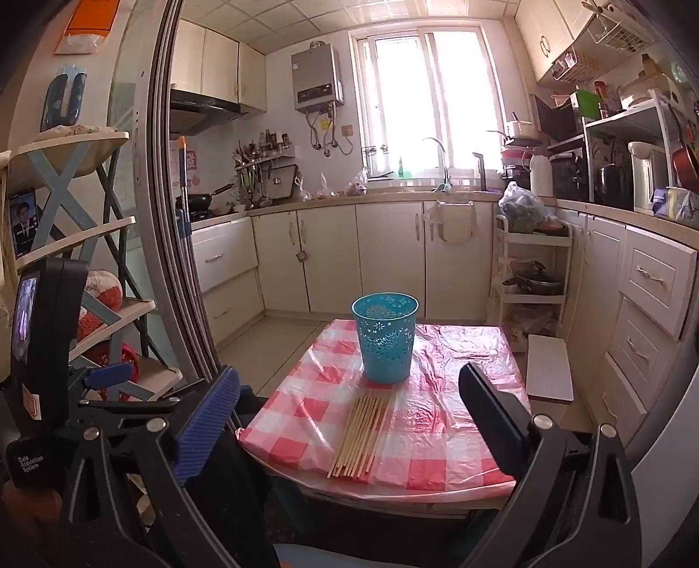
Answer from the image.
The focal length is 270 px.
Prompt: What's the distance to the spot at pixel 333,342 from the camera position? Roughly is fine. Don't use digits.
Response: Seventy centimetres.

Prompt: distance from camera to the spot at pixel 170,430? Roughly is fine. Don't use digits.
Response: Six centimetres.

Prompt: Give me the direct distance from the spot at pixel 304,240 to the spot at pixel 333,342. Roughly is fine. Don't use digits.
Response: One hundred one centimetres.

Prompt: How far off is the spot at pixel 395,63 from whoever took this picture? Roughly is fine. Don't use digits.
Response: One hundred forty-nine centimetres.

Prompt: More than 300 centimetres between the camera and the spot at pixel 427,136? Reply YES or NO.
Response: NO.

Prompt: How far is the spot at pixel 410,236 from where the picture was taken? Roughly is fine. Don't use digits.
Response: One hundred thirty-seven centimetres.

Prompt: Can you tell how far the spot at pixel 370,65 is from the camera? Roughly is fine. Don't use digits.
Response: One hundred fifty-four centimetres.

